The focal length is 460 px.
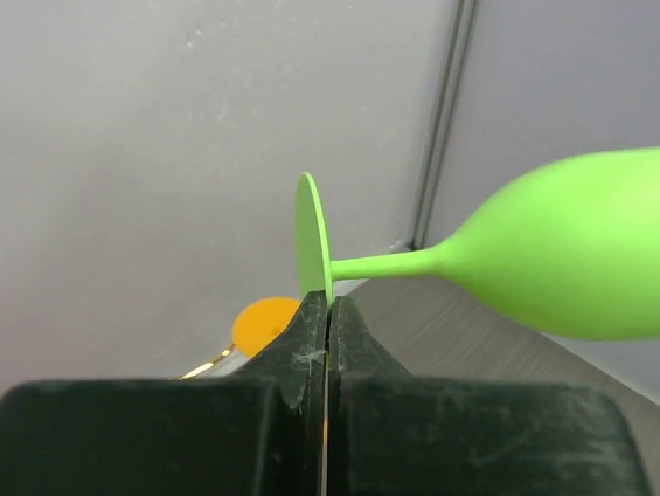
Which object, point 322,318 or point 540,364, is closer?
point 322,318

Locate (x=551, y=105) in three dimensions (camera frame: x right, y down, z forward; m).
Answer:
(0.325, -0.208, 0.666)

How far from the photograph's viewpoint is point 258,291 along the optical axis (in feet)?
2.249

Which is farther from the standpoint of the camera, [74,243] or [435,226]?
[435,226]

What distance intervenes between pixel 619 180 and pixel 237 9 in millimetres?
406

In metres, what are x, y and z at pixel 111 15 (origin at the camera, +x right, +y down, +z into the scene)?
(-0.180, -0.191, 0.376)

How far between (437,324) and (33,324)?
0.579m

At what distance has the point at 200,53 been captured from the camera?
445 mm

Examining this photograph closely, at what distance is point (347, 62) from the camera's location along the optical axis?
58.9 centimetres

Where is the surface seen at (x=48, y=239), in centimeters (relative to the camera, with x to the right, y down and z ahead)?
(-26.2, -0.8, 42.4)

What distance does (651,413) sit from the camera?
658mm

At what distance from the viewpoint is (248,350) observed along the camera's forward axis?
0.389 meters

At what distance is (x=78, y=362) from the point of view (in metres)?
0.513

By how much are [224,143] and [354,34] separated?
22.0cm

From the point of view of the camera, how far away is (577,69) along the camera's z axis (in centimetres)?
62.3

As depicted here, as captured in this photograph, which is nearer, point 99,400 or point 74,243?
point 99,400

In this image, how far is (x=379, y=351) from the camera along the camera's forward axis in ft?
0.313

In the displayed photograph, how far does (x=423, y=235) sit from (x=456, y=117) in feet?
0.850

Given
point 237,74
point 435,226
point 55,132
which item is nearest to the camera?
point 55,132

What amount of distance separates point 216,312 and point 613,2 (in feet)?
2.133

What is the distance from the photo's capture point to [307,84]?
56.1 cm

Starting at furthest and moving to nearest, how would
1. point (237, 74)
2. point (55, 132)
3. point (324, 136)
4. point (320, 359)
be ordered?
point (324, 136), point (237, 74), point (55, 132), point (320, 359)

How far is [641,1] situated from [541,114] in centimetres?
17.7
